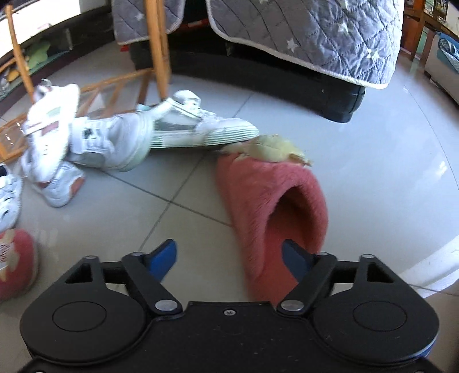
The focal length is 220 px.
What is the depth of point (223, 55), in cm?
41.1
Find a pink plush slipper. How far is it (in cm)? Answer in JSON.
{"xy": [273, 202], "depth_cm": 18.2}
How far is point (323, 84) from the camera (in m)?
0.350
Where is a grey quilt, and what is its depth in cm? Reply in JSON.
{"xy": [349, 40], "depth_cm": 23.4}
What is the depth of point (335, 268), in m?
0.080
